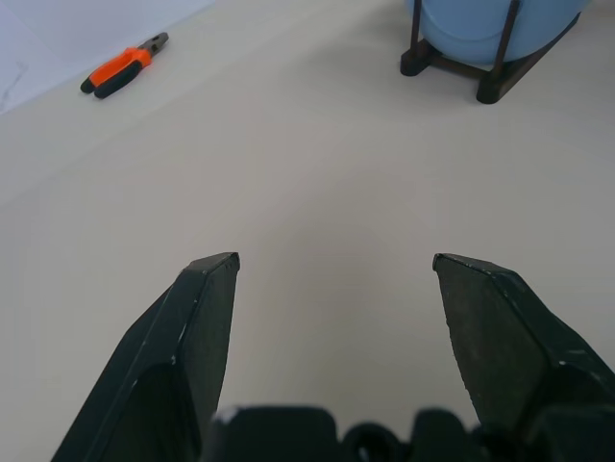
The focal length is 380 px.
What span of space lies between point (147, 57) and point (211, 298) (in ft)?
1.75

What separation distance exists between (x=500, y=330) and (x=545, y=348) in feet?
0.03

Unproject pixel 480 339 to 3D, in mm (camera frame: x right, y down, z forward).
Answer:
(36, 22, 78)

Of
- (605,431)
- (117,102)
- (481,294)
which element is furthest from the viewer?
(117,102)

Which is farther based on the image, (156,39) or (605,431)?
(156,39)

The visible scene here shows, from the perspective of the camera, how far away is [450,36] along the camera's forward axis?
36.0cm

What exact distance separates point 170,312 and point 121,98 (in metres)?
0.50

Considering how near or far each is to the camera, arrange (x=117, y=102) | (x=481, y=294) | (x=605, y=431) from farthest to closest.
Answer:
(x=117, y=102)
(x=481, y=294)
(x=605, y=431)

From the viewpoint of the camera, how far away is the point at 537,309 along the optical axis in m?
0.07

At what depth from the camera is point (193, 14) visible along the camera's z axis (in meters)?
0.60

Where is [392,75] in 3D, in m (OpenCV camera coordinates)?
(0.096, -0.177, 0.418)

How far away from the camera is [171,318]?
66 mm

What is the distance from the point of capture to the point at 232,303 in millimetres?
95

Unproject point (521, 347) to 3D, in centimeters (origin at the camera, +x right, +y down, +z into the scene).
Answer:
(3.7, 2.0, 6.5)

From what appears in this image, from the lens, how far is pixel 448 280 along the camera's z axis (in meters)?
0.10

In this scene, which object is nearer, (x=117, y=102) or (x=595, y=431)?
(x=595, y=431)

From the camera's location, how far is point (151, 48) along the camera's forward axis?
0.52 metres

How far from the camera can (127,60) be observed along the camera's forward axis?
0.50 meters

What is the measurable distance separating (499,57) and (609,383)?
14.22 inches

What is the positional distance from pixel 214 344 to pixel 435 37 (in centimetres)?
39.4

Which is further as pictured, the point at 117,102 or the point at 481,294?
the point at 117,102

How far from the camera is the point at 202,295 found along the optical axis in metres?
0.07
